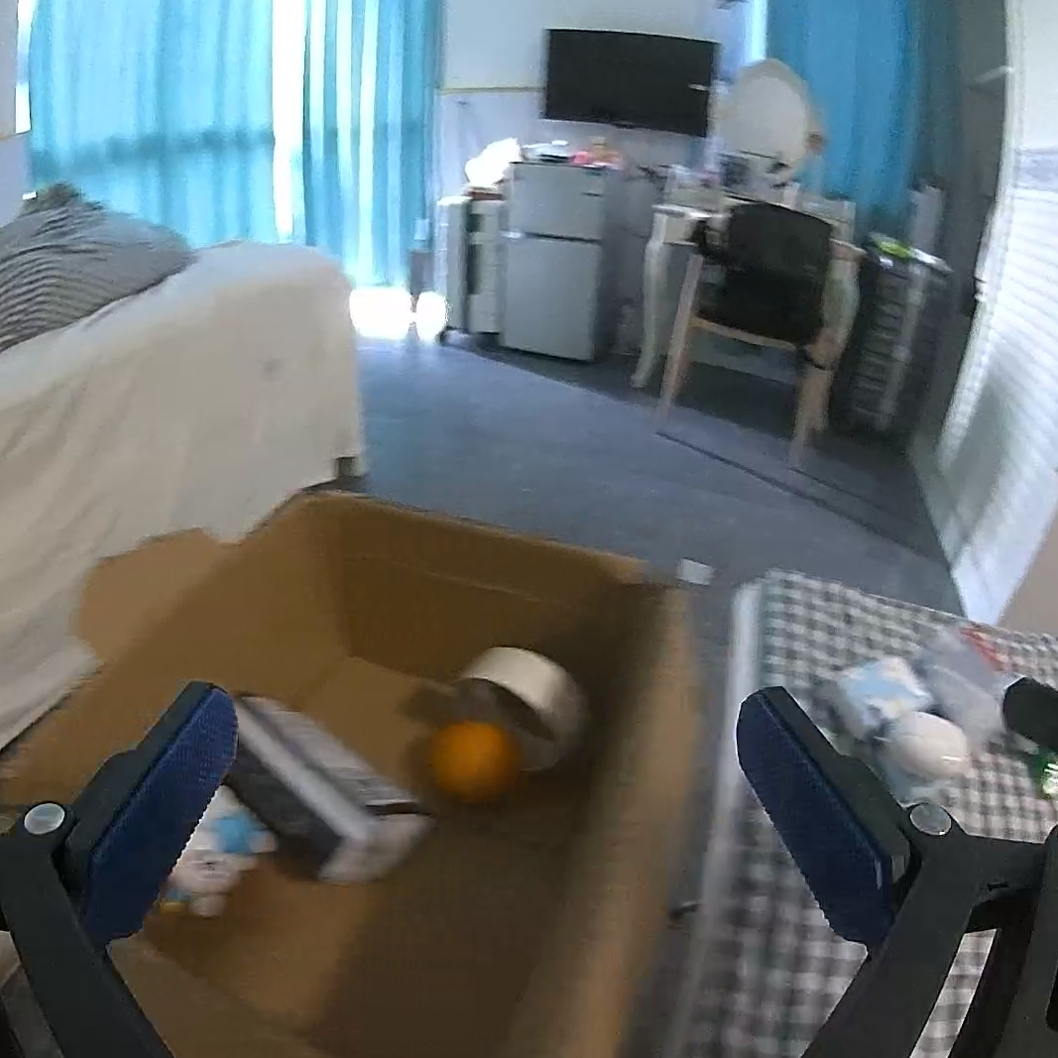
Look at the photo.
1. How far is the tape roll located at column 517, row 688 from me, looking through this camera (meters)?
roughly 0.340 meters
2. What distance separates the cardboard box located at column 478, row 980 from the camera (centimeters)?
roughly 25.7 centimeters
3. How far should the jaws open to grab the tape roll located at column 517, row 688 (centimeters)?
roughly 4.9 centimeters
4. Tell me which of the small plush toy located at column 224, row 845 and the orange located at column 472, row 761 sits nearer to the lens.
the small plush toy
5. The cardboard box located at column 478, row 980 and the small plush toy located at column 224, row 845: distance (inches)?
roughly 6.2 inches
